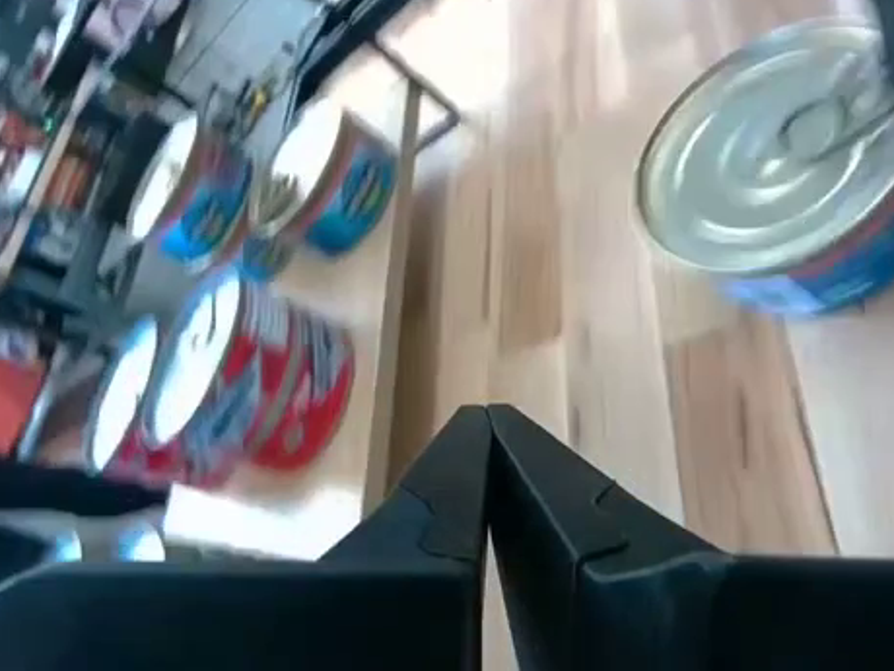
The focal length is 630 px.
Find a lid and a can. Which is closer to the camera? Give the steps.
Lid: pixel (782, 148), depth ≈ 18.2 cm
Can: pixel (337, 164), depth ≈ 32.3 cm
Comparison: 18.2 < 32.3
Answer: lid
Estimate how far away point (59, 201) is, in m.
3.28
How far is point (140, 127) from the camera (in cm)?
333.6
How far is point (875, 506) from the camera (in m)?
0.17
